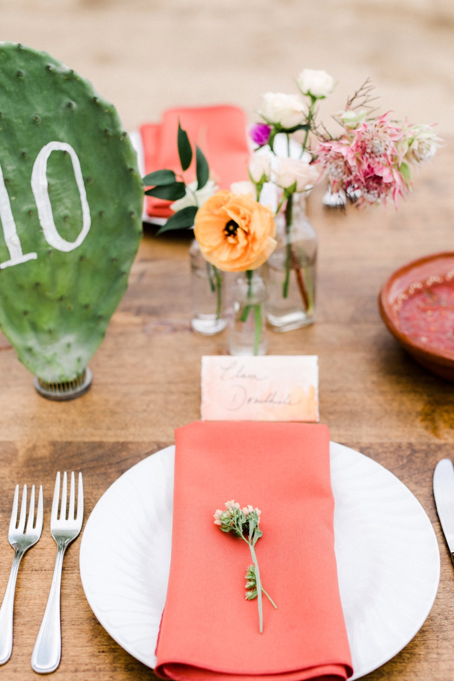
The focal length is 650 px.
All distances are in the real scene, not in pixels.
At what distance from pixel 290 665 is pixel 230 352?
1.68ft

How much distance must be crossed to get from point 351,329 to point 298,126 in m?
0.35

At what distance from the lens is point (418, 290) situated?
1.04 meters

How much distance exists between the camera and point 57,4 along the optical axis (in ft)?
16.6

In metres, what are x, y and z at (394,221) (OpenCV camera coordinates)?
(0.34, -0.24, 1.31)

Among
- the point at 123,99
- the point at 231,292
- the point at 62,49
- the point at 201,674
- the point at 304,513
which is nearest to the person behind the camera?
the point at 201,674

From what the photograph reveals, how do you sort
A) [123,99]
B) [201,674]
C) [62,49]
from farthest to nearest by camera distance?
[62,49]
[123,99]
[201,674]

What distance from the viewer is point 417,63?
4137 mm

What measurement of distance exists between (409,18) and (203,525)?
16.7 feet

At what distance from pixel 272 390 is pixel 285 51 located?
4.08 m

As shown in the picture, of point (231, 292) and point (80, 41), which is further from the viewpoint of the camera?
point (80, 41)

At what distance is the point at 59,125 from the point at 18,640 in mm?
575

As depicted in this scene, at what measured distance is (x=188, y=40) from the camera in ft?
14.7

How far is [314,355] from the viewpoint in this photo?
93 centimetres

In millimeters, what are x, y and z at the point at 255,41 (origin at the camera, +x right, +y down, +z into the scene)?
(200, -2084, 4514)

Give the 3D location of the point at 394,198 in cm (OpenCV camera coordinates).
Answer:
(21, -17, 79)

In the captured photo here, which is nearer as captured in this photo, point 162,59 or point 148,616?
point 148,616

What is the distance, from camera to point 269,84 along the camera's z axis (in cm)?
391

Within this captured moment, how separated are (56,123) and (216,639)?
605 millimetres

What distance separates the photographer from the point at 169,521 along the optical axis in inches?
27.8

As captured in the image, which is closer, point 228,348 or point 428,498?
point 428,498

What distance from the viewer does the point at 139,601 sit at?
1.99ft

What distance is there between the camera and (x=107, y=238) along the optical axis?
0.87m
